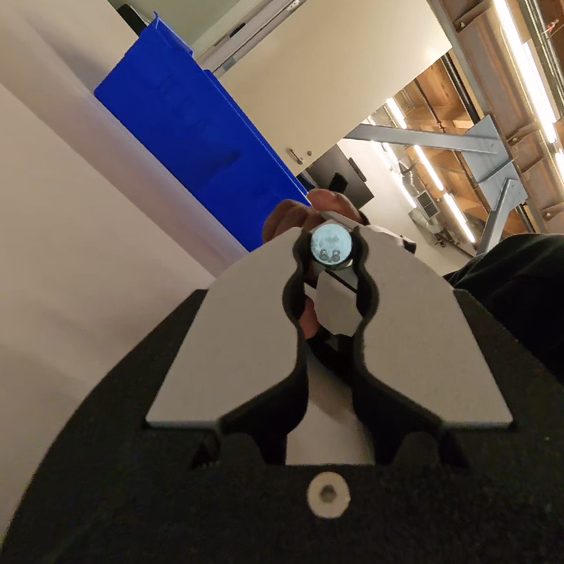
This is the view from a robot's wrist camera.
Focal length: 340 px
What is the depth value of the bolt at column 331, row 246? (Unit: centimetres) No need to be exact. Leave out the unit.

12

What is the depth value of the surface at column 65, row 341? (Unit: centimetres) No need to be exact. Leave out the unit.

16

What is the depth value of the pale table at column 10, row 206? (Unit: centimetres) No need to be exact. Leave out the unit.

18

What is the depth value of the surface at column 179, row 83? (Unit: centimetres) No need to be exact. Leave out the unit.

36

